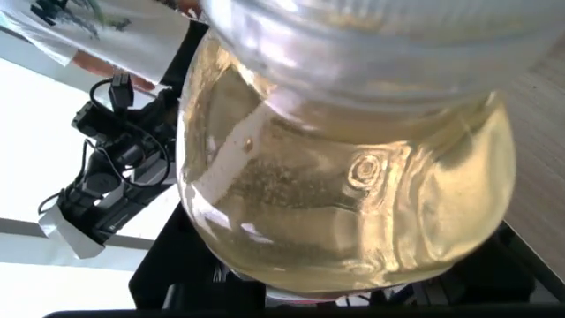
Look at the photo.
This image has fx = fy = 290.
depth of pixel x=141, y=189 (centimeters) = 60.0
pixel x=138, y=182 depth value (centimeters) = 58.6
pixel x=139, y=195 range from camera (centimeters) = 60.6
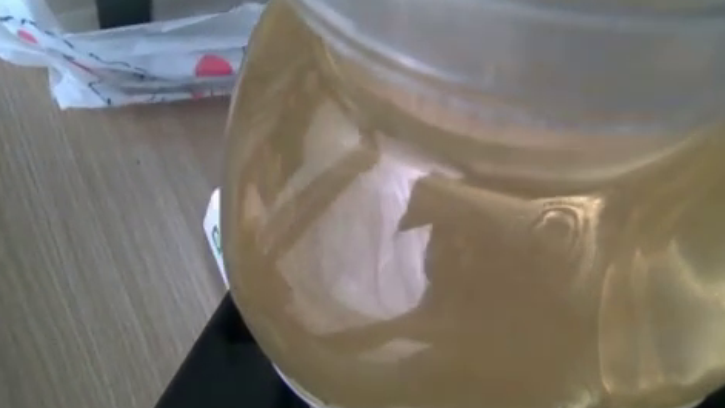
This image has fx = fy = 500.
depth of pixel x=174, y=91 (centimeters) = 40.2
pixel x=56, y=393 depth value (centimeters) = 29.9
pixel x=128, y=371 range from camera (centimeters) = 31.5
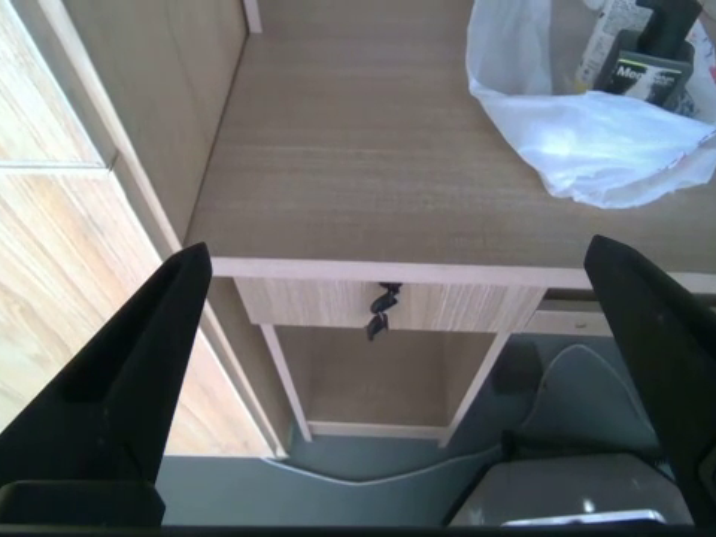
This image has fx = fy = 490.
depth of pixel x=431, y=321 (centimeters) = 49.8
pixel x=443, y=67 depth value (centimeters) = 54.3
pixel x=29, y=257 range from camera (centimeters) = 37.8
